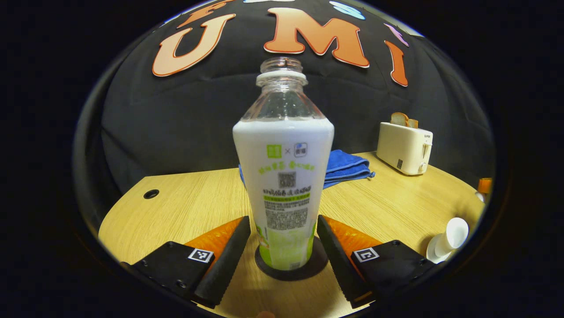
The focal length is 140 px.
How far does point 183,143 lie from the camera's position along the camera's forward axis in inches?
13.37

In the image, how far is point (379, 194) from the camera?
0.24 metres

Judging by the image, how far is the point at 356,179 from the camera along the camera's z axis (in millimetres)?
306

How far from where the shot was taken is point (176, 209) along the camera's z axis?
0.22 metres

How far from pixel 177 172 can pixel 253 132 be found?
0.46 meters

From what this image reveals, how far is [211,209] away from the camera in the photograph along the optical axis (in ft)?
0.77

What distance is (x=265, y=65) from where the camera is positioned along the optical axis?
0.08 m

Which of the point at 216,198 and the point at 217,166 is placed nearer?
the point at 216,198

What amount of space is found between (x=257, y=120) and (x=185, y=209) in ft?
0.91

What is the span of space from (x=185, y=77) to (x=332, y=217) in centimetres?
51.1

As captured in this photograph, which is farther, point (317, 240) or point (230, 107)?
point (230, 107)

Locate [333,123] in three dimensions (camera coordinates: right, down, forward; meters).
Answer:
(0.163, -0.139, 0.414)

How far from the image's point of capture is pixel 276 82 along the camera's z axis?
0.08 meters

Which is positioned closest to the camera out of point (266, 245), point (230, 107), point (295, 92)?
point (295, 92)

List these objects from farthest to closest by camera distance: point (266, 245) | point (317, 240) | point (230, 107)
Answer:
point (230, 107) > point (317, 240) > point (266, 245)

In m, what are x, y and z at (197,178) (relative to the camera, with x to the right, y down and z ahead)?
(-0.247, 0.055, 0.354)

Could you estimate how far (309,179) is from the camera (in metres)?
0.08

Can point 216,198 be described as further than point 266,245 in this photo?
Yes

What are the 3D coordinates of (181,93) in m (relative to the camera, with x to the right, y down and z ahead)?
(-0.280, -0.213, 0.272)

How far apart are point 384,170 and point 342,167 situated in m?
0.17

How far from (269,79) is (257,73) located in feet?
1.03

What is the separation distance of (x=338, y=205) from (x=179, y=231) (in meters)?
0.29

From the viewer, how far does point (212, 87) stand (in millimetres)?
293
